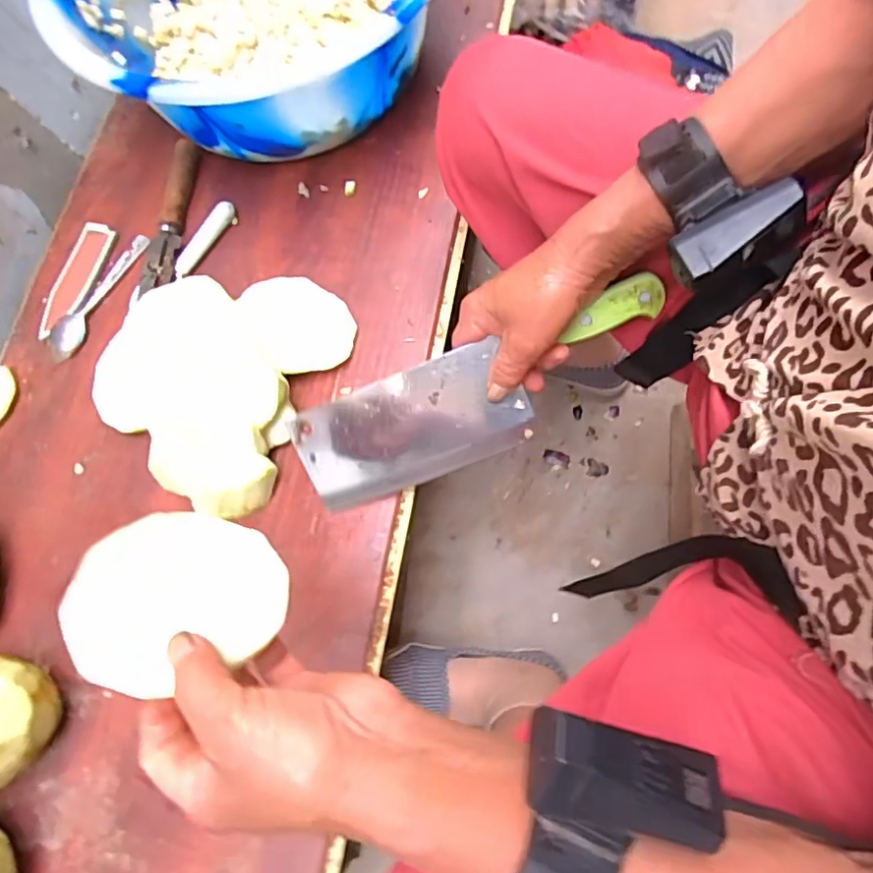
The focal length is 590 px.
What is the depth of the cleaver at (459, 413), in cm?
44.0
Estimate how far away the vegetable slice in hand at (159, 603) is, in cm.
28.5
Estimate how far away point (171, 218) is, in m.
0.55
